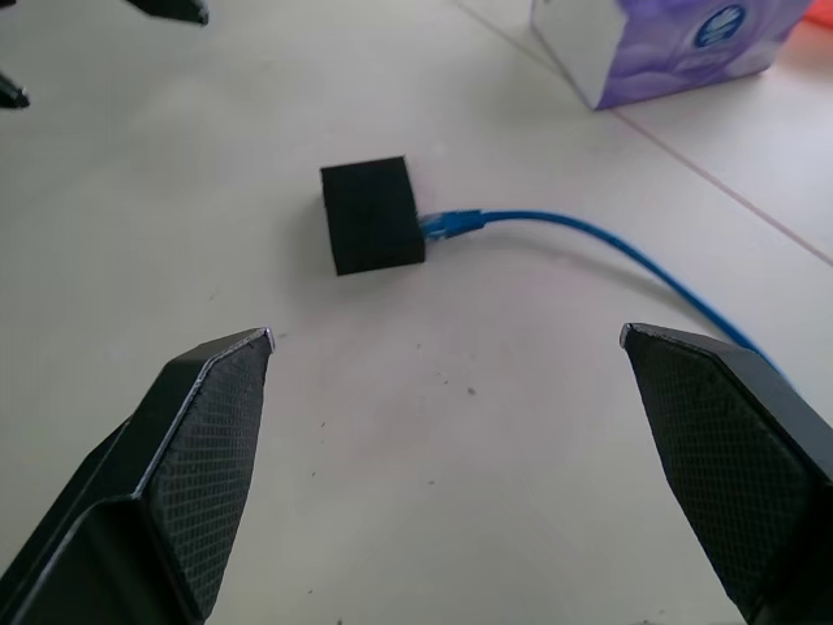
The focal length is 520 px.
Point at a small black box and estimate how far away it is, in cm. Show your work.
Position in the image: (368, 195)
Endpoints: (328, 222), (416, 208)
Apparent size = sqrt((416 - 328)^2 + (222 - 208)^2) = 89 px
Actual size: about 4.2 cm
Distance = focal length * actual size / apparent size = 520 * 4.2 / 89 = 24.5 cm
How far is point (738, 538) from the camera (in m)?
0.068
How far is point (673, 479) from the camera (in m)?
0.083
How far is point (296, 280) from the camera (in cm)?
24.6
